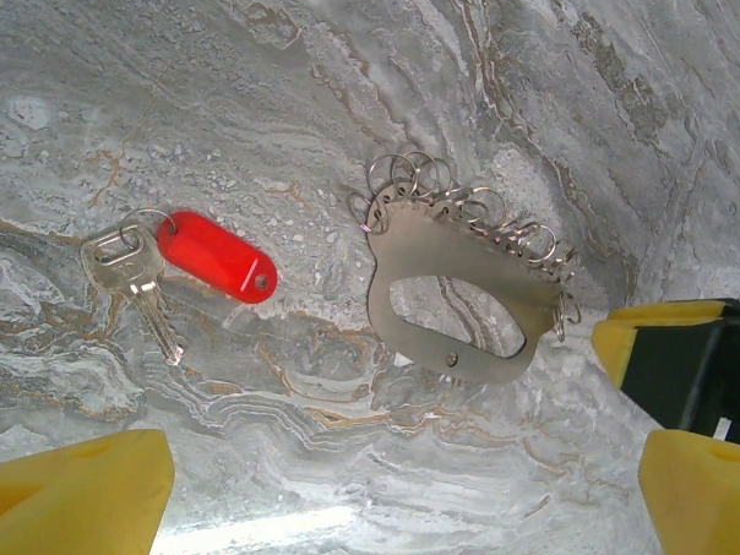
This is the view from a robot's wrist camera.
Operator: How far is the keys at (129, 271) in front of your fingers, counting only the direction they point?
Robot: ~0.086 m
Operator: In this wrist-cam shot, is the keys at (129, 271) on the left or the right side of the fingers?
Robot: left
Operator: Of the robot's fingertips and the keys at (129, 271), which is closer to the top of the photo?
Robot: the keys at (129, 271)
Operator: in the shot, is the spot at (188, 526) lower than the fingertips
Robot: yes
